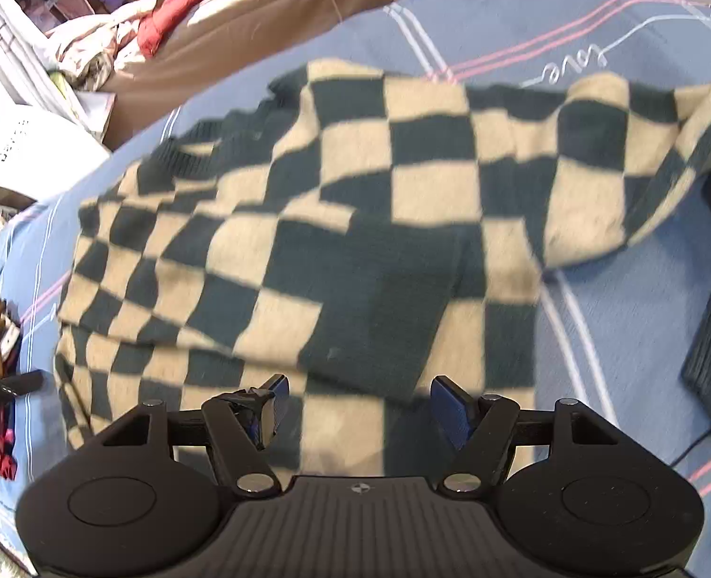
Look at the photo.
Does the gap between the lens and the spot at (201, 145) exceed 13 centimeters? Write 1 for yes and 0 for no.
1
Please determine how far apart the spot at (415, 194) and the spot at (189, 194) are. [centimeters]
19.3
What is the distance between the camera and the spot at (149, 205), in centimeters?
27.3
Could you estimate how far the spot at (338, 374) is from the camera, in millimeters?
178
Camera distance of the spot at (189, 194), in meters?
0.273
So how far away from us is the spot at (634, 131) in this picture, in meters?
0.150
